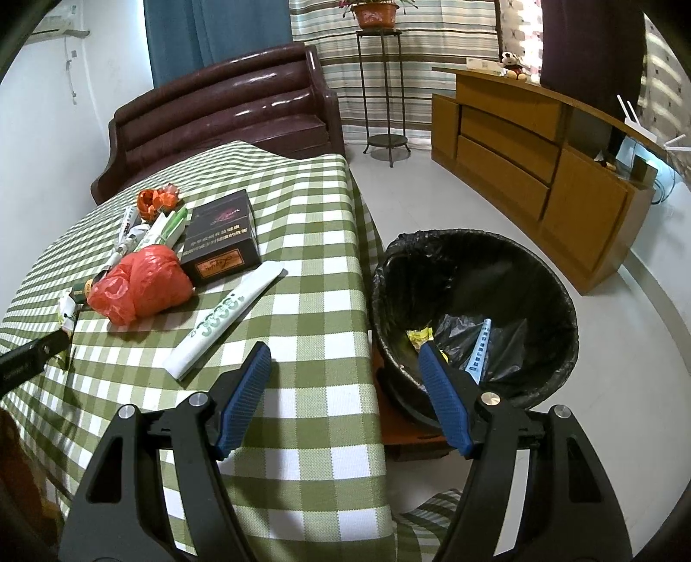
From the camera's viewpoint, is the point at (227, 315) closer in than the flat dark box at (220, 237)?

Yes

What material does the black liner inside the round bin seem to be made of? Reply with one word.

Plastic

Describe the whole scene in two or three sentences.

A gripper with two blue-padded fingers reaches into a living room, beside a table covered with a green and white checked cloth. On the cloth are a dark box, a red bundle, a white tube-like item and other small things, and a round bin with a black liner stands to the right. Behind them are a dark red sofa, a plant stand and a wooden cabinet.

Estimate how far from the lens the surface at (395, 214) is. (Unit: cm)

Roughly 124.4 centimetres

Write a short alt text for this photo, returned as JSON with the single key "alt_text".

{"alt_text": "A robot gripper beside a checked tablecloth with assorted small items, next to a black-lined bin in a living room"}

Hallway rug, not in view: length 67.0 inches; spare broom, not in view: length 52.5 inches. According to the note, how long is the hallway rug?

67.0 inches

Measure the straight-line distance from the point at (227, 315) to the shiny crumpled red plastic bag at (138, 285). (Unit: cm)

Roughly 6.7 centimetres

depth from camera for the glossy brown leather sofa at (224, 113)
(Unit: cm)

Roughly 159.6 centimetres

